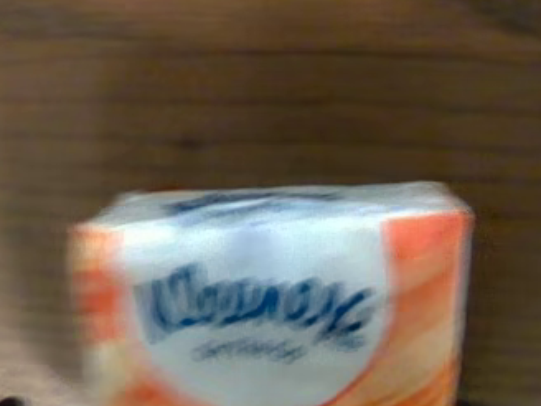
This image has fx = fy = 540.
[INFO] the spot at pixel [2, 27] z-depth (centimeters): 9
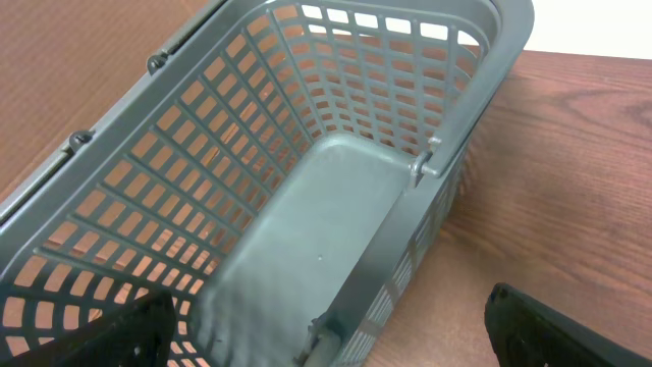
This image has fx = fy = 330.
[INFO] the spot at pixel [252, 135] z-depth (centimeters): 42
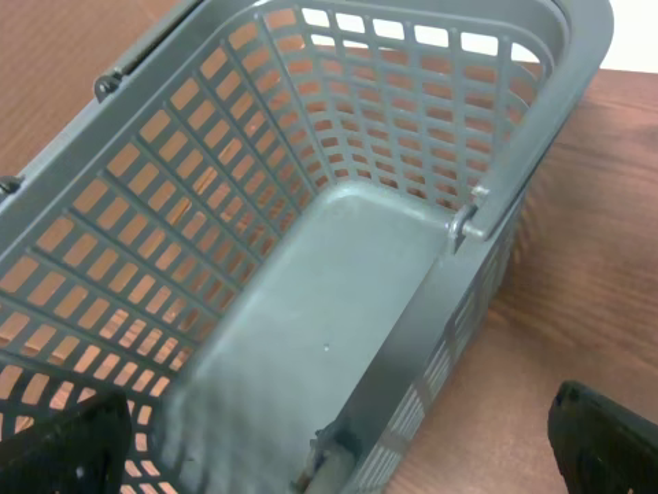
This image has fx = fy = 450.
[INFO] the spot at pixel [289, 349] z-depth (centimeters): 44
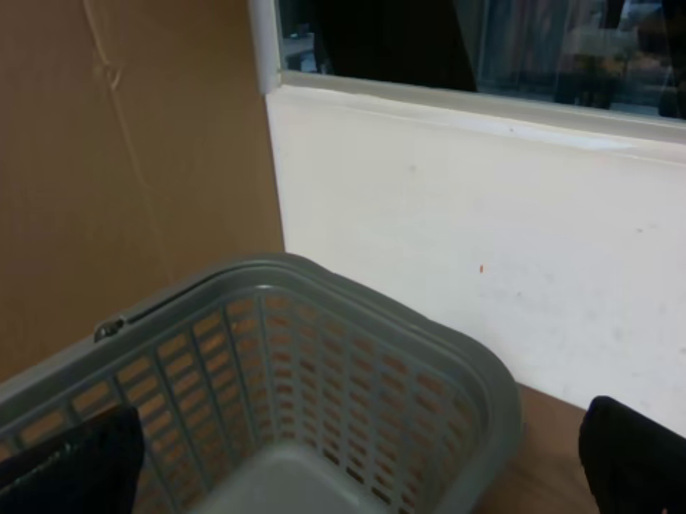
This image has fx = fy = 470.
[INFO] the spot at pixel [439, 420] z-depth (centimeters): 36
